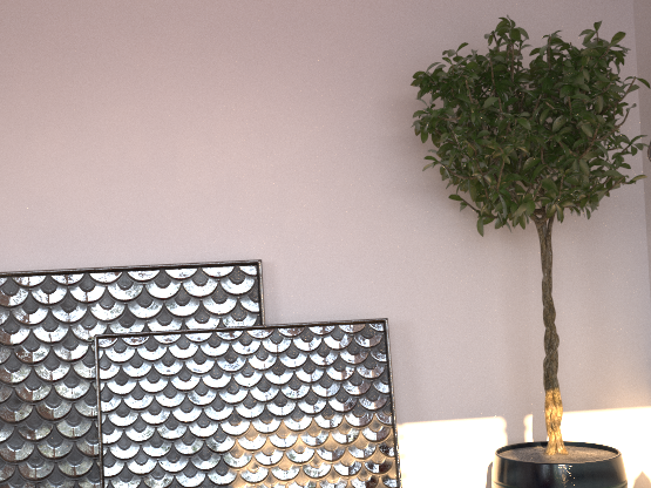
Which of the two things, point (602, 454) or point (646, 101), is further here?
point (646, 101)

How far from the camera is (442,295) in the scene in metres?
3.90

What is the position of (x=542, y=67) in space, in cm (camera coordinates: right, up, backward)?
(71, 58, -347)

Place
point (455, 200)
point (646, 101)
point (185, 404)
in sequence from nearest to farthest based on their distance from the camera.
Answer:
point (185, 404)
point (455, 200)
point (646, 101)

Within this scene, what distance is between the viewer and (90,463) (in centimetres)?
351

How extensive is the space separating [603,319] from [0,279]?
7.31 ft

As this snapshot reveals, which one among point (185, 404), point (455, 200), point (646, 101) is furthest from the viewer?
point (646, 101)

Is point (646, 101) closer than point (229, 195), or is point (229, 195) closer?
point (229, 195)

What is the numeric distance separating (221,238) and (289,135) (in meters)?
0.45

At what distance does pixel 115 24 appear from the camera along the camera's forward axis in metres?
3.68

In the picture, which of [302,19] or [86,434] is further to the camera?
[302,19]

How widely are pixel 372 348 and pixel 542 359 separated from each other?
72cm

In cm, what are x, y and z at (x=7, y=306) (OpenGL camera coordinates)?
(-109, -22, -350)

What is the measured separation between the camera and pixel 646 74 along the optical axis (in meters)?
4.00

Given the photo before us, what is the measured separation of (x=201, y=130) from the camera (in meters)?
3.74

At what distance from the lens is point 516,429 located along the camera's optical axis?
155 inches

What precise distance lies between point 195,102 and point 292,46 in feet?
1.37

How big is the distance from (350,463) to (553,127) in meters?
1.31

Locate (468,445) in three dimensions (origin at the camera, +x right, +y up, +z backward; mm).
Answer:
(526, -744, -3903)

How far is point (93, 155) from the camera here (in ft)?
12.0

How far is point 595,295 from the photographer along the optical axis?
4.02 meters

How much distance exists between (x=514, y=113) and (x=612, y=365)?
1.10 metres

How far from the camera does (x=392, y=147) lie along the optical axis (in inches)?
153
